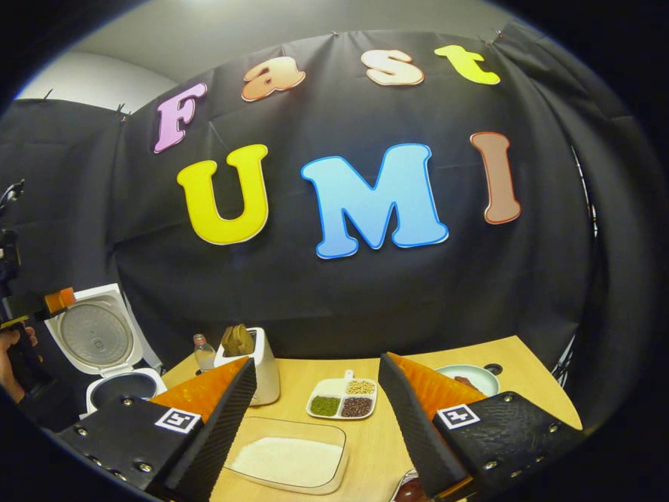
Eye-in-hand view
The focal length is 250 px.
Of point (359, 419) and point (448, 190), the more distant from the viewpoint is point (448, 190).
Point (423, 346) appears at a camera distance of 0.65 m.
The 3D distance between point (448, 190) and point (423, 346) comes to 0.51 m.
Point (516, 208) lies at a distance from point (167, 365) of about 1.35 m.
